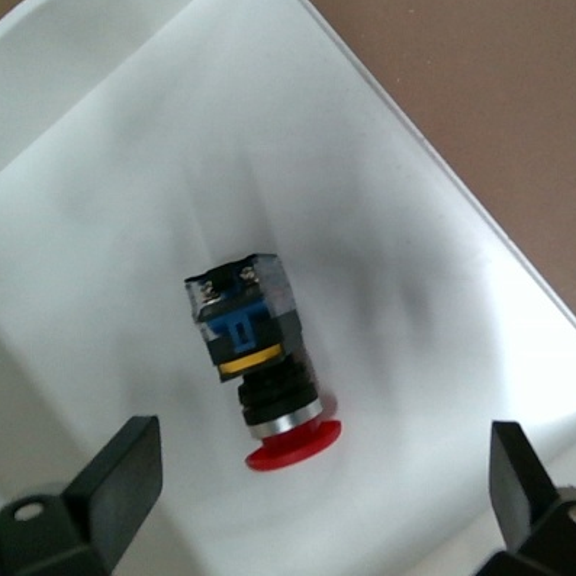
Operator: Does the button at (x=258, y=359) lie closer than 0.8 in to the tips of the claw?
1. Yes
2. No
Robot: 2. No
